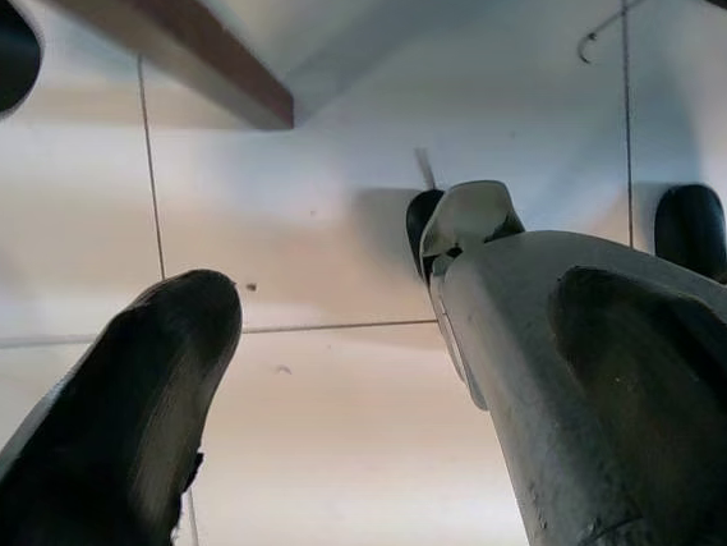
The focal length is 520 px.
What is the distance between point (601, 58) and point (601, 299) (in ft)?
1.908

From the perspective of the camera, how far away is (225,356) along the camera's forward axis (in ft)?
0.320

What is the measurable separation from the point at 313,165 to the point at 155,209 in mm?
197

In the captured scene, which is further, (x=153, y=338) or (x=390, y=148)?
(x=390, y=148)

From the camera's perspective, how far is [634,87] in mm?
570

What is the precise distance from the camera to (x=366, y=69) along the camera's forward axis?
1.933ft

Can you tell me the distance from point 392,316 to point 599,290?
53.2 cm

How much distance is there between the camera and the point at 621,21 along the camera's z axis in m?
0.563

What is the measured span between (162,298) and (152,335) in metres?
0.010

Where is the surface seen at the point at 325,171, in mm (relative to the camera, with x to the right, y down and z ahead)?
(-45, -119, 611)

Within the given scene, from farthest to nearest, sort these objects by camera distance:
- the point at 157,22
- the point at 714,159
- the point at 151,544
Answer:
the point at 714,159 → the point at 157,22 → the point at 151,544

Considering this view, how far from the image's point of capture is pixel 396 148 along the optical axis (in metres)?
0.599

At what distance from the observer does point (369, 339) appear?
0.630 metres

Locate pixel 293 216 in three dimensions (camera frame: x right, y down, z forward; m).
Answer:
(-0.084, -0.067, 0.620)

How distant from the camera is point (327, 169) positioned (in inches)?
24.05

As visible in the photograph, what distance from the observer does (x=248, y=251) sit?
62.3cm

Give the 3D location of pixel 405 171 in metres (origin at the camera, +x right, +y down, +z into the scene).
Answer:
(0.049, -0.116, 0.600)

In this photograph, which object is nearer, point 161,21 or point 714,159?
point 161,21

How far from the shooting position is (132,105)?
602mm

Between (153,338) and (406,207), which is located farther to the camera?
(406,207)

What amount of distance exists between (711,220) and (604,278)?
58.8cm

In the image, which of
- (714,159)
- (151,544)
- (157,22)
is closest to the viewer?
(151,544)

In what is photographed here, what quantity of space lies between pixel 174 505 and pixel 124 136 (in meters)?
0.624
